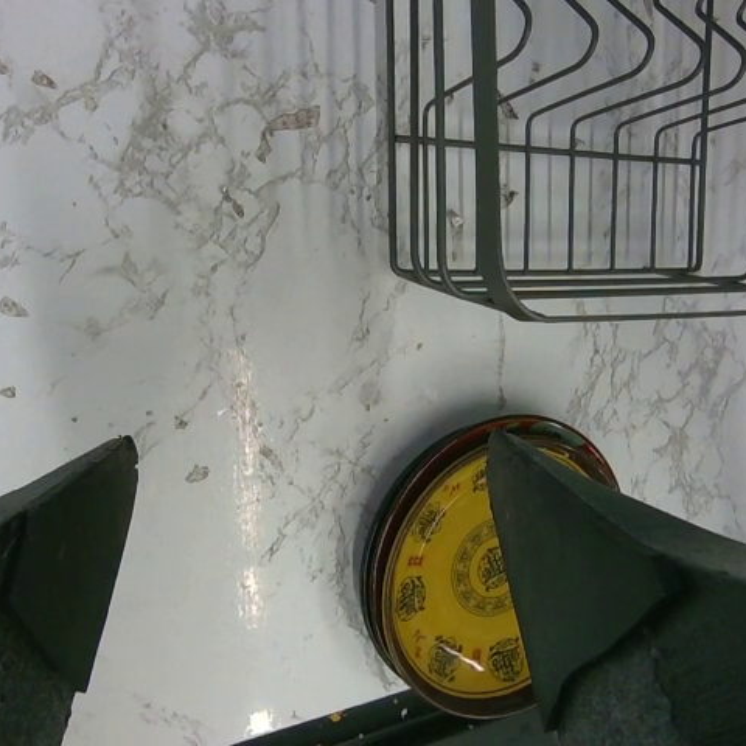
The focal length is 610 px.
Prompt: What advance is still needed to bring the fingertips level with the yellow plate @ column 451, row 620? Use a full sentence.
Response: Only counting the approach direction, the yellow plate is forward of the fingertip plane by 2.3 cm.

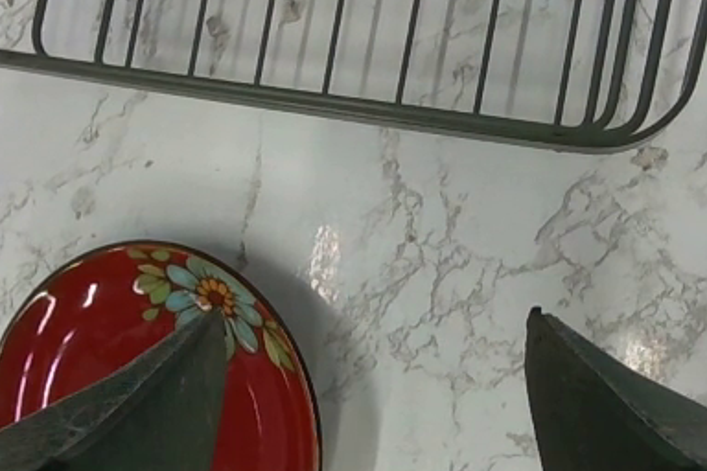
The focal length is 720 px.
Prompt: What advance is still needed to bring the fingertips level with the red plate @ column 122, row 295? Use a full sentence.
Response: Only counting the approach direction, the red plate is forward of the fingertip plane by 9.5 cm.

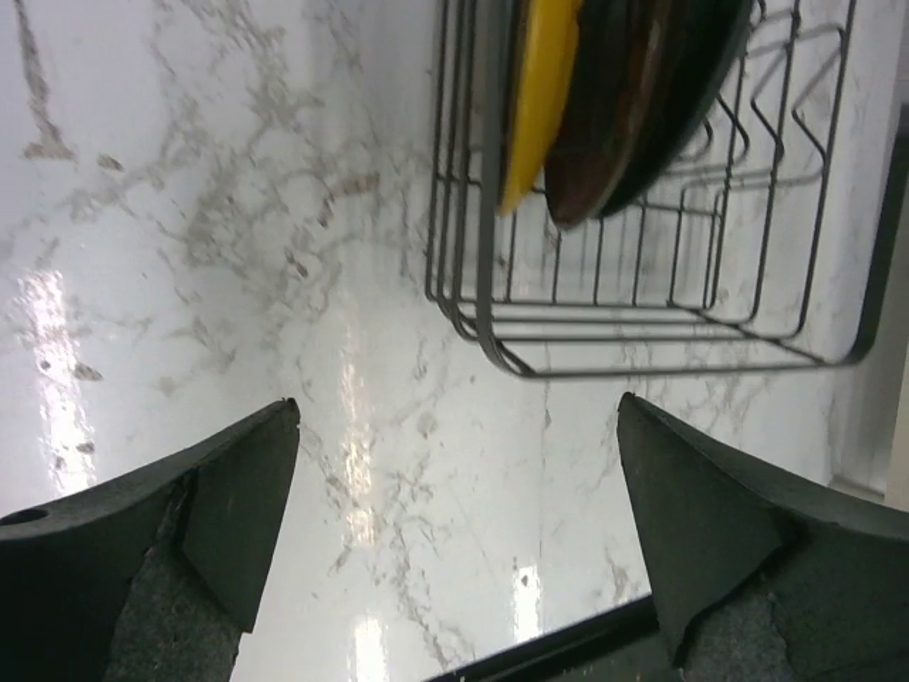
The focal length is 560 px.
Prompt: What advance is still needed to bring the fingertips level with the rack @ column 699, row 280? Use a full sentence.
Response: Only counting the approach direction, the rack is forward of the fingertip plane by 20.7 cm.

